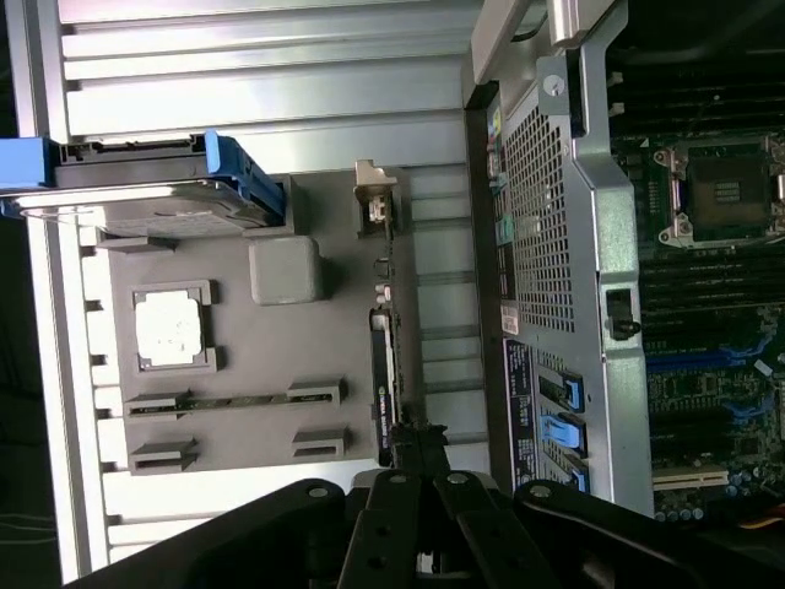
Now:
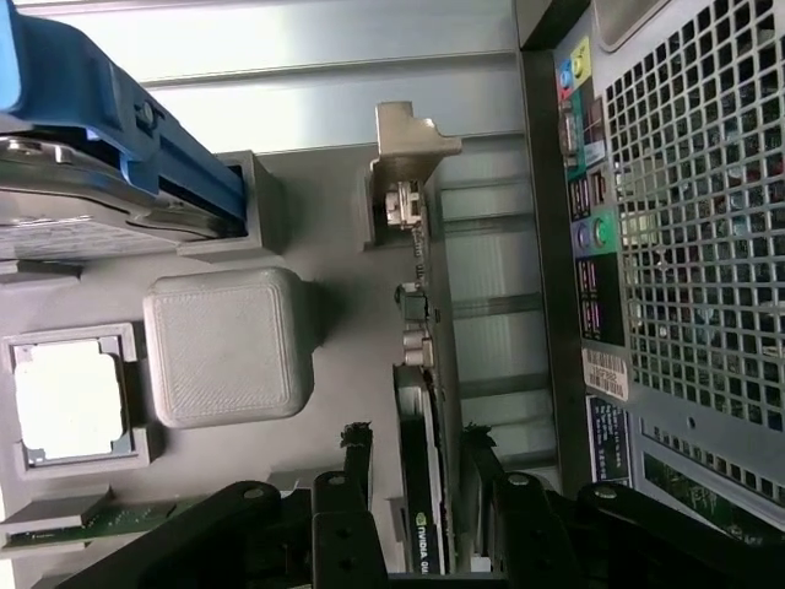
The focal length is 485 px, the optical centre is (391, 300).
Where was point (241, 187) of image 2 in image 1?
[282, 195]
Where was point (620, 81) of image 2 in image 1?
[510, 137]
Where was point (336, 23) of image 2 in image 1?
[345, 88]
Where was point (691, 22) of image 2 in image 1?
[533, 111]
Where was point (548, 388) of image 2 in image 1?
[479, 334]
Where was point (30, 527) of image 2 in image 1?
[143, 404]
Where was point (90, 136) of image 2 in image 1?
[233, 178]
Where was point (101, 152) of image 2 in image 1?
[232, 183]
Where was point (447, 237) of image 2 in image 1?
[414, 231]
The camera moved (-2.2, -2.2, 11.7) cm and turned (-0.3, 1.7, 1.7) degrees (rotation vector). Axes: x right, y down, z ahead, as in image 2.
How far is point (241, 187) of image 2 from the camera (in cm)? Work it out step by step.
Same point in image 1: (282, 195)
Lens distortion: small
Without the rotation = (282, 195) rotated by (0.3, -1.7, -1.7) degrees = (264, 195)
Parallax in x = 264 − 241 = 23 px
Pixels from centre = 264 − 391 = -127 px
Depth = (focal length × move right − pixels from centre × move ahead) / parallax = (485 × (-2.2) − (-127) × 11.7) / 23 = (-1067 − (-1485.9)) / 23 = 418.9 / 23 = 18.2 cm
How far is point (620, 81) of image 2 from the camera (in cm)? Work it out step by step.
Same point in image 1: (510, 137)
Lens distortion: small
Without the rotation = (510, 137) rotated by (0.3, -1.7, -1.7) degrees = (490, 132)
Parallax in x = 490 − 620 = -130 px
Pixels from centre = 490 − 391 = 99 px
Depth = (focal length × move right − pixels from centre × move ahead) / parallax = (485 × (-2.2) − 99 × 11.7) / (-130) = (-1067 − 1158.3) / (-130) = -2225.3 / (-130) = 17.1 cm
